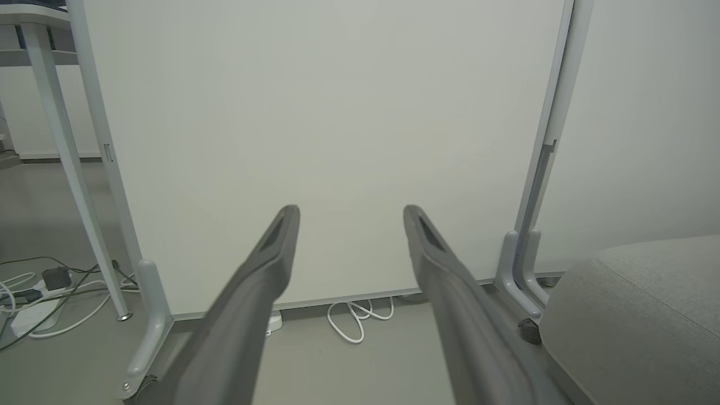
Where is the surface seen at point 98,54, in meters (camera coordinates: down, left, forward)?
(-0.253, 0.475, 0.468)

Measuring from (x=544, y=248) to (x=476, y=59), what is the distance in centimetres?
61.2

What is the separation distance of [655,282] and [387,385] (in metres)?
0.533

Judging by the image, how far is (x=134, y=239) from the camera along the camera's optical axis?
0.595 m

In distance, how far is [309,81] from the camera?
554 millimetres

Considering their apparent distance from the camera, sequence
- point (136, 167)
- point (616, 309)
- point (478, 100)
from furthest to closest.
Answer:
point (478, 100), point (136, 167), point (616, 309)

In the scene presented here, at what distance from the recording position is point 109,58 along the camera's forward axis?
0.475 meters

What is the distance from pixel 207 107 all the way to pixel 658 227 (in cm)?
142.8

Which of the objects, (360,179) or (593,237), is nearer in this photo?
(360,179)

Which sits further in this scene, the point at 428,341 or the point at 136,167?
the point at 428,341

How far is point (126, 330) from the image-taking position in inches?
28.24

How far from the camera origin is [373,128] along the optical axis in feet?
2.008

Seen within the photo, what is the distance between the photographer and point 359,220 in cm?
68.3

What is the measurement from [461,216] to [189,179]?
25.99 inches

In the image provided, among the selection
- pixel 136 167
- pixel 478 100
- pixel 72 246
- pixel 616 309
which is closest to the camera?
pixel 616 309

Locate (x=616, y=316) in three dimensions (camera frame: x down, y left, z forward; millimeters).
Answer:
(200, -413, 425)

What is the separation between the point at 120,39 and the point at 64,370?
758 millimetres

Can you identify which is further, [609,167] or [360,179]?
[609,167]

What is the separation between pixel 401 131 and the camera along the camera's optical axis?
626 millimetres

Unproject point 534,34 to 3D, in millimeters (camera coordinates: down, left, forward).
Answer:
(-360, -390, 605)

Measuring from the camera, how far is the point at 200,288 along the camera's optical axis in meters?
0.665

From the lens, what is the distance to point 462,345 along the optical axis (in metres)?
0.058

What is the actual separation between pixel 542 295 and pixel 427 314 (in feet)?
1.127
